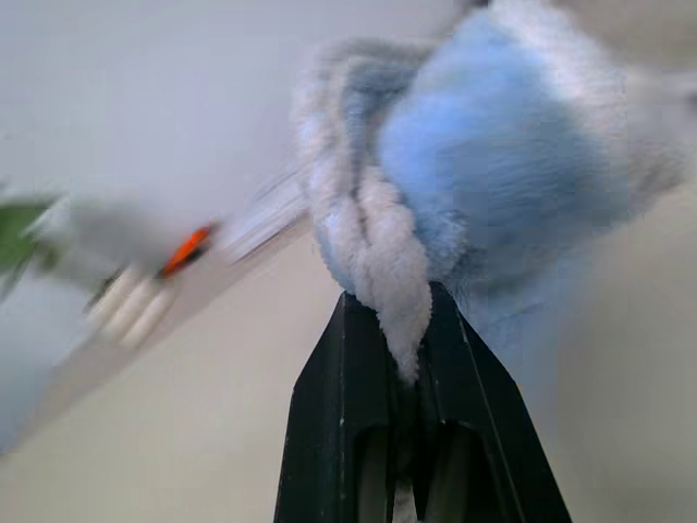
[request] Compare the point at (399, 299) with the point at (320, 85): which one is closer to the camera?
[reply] The point at (399, 299)
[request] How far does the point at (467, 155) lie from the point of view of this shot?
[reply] 79 millimeters
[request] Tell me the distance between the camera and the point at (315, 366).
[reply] 66 millimeters
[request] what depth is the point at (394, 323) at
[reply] 67 millimeters
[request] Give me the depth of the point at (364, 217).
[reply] 74 millimeters
